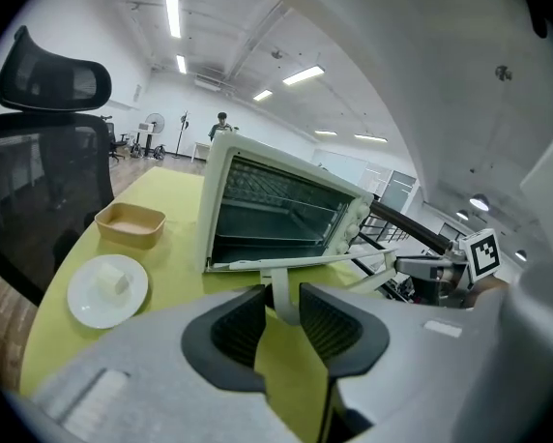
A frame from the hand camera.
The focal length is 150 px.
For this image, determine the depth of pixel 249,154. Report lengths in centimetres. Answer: Its depth is about 19.4 centimetres.
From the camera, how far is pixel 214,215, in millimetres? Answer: 222 millimetres, roughly.
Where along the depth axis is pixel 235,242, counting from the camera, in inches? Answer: I'd estimate 13.2 inches.
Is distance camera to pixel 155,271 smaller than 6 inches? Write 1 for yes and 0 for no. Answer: 0
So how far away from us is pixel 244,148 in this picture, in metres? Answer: It's 0.183 metres away.
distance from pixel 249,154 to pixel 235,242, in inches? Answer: It comes to 8.3 inches.
